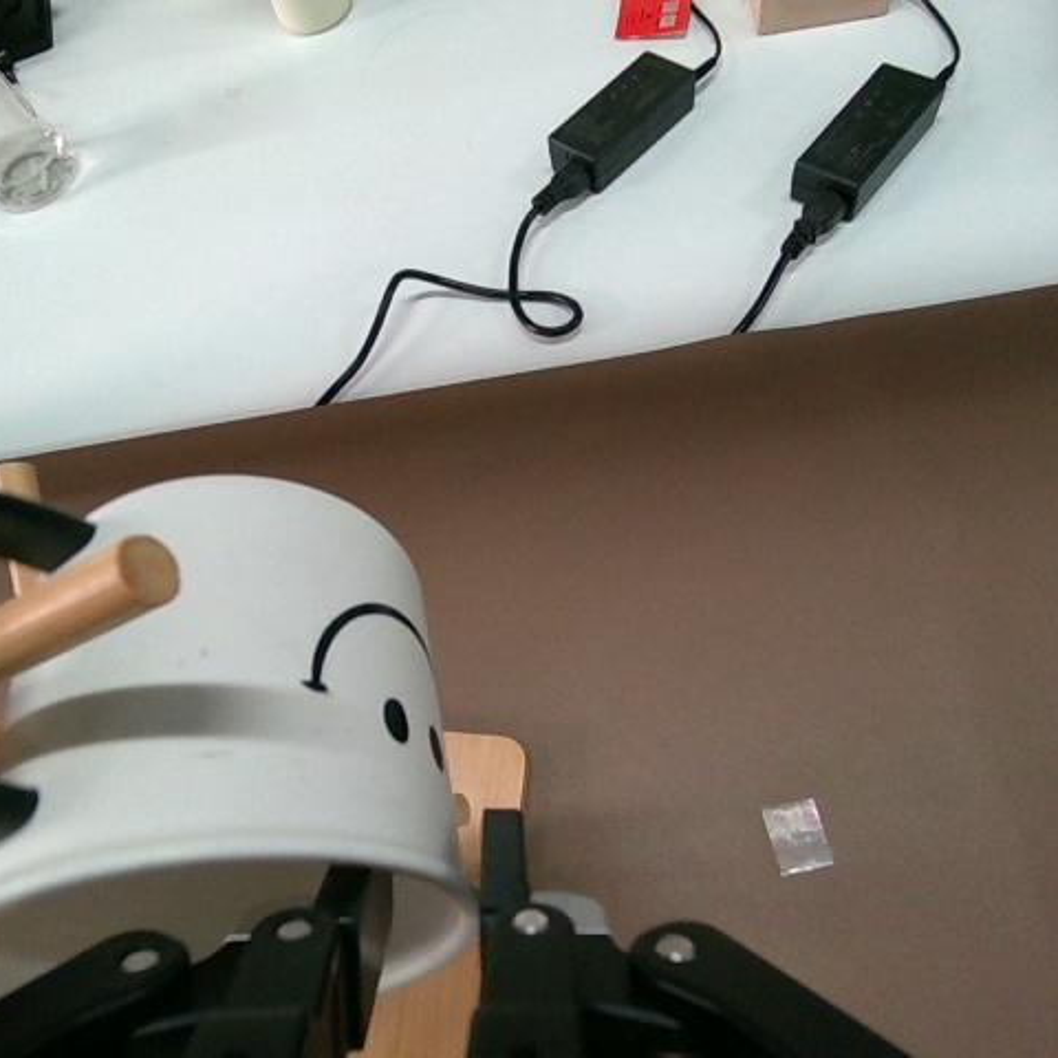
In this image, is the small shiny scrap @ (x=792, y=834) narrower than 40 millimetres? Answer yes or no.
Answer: Yes
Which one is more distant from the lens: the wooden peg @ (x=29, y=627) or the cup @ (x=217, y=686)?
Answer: The cup
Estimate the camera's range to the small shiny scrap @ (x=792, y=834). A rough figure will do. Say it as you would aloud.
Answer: Three hundred eighty-three millimetres
